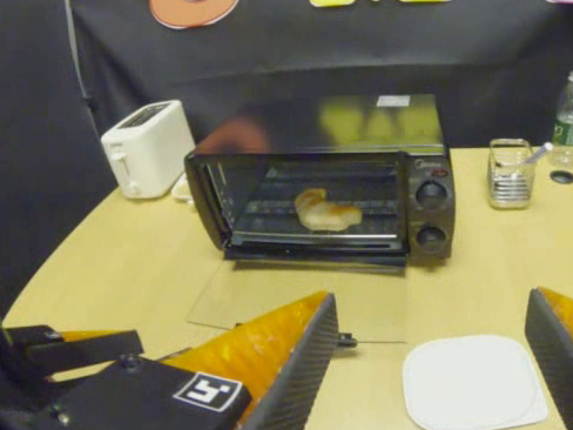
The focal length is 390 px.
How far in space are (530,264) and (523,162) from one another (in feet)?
0.700

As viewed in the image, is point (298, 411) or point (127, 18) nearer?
point (298, 411)

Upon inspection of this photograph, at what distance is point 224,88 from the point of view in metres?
0.933

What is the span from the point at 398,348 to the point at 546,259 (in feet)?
0.852

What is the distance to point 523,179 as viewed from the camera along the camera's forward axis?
20.92 inches

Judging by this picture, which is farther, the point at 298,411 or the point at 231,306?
the point at 231,306

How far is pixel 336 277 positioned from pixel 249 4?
747 mm

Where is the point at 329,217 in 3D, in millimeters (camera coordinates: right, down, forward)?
(60, 5, 533)

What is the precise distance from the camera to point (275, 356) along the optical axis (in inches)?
4.36

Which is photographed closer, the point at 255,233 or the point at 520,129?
the point at 255,233

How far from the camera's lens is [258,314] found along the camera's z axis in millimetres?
505

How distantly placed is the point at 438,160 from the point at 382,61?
1.786 feet

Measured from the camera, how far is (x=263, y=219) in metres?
0.587

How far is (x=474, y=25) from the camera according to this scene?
0.696 metres

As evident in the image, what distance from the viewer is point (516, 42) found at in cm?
68.4

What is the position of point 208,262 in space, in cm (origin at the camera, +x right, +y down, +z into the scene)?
(-13.4, 9.0, 61.5)

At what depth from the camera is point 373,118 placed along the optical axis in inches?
20.25
